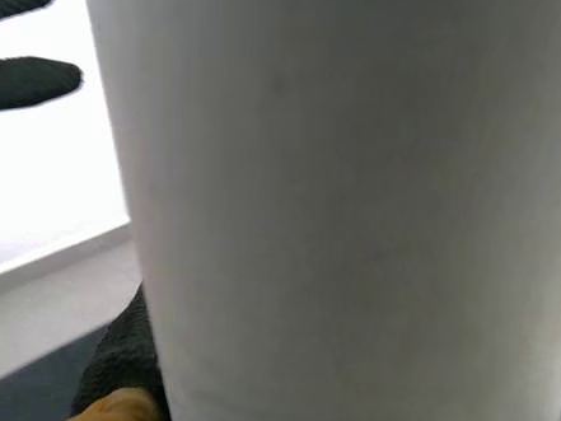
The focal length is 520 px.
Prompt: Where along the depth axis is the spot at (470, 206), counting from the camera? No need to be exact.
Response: 4 cm

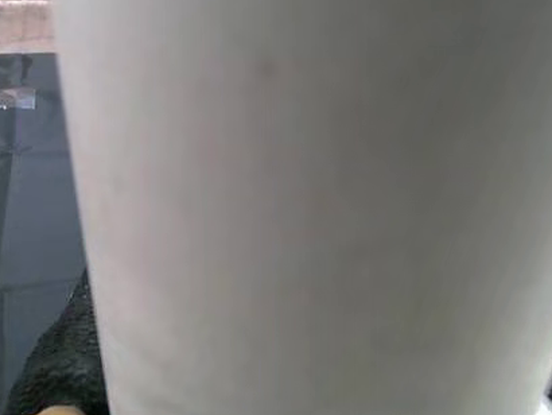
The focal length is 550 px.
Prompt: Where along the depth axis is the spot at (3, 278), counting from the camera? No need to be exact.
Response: 35 cm

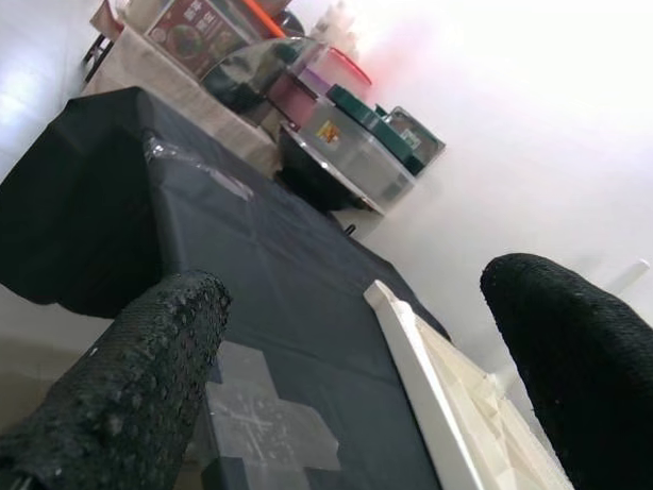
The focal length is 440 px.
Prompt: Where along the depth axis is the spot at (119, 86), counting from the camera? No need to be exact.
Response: 113 cm

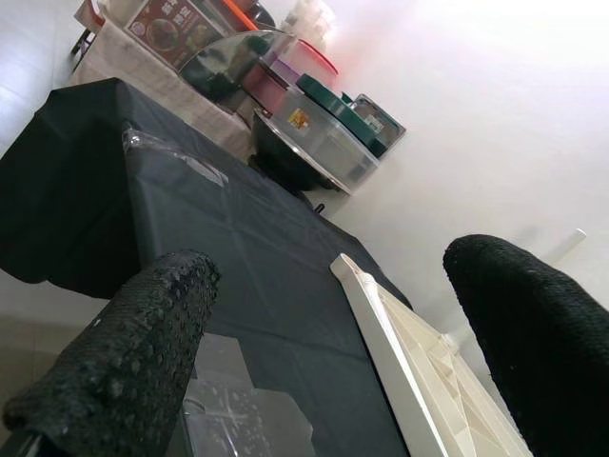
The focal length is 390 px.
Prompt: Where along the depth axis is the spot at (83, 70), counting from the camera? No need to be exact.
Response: 105 cm

